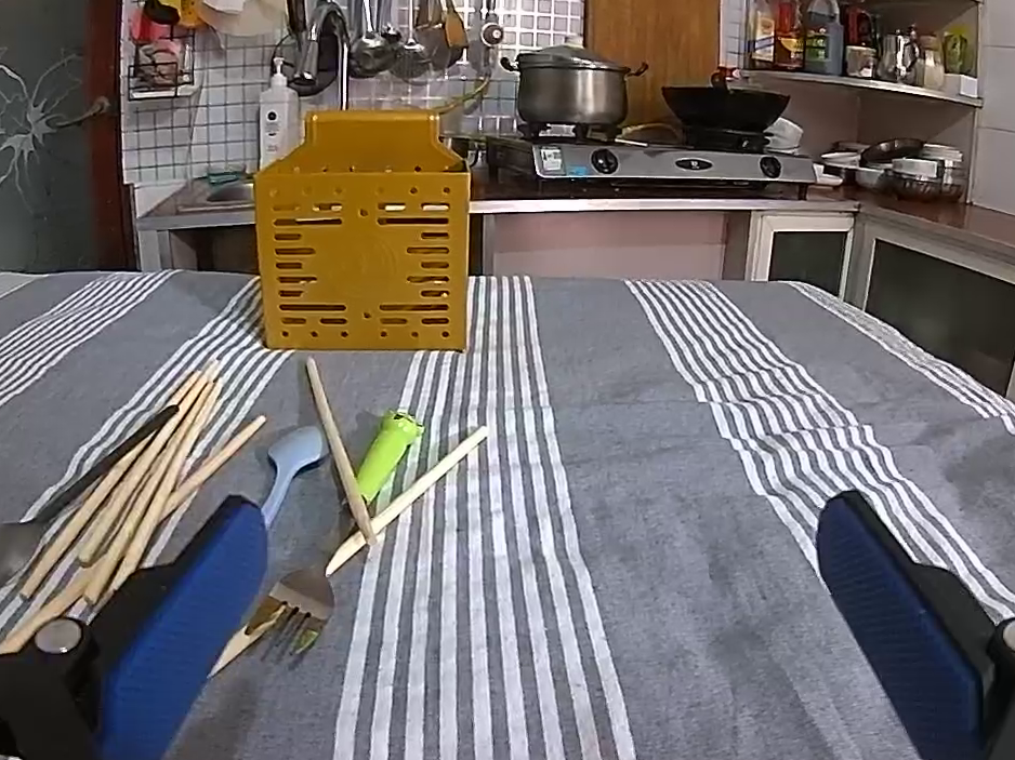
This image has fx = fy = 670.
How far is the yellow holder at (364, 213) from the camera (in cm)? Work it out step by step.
Physical span ≈ 15.0 cm
Edge pixels: (256, 230), (468, 230)
Span in the image = 468 - 256 = 212 px
Distance = focal length * physical span / span in the image = 670 * 15.0 / 212 = 47.4 cm
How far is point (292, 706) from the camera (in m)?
0.171
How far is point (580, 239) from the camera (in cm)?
131.6
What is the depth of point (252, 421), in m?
0.342
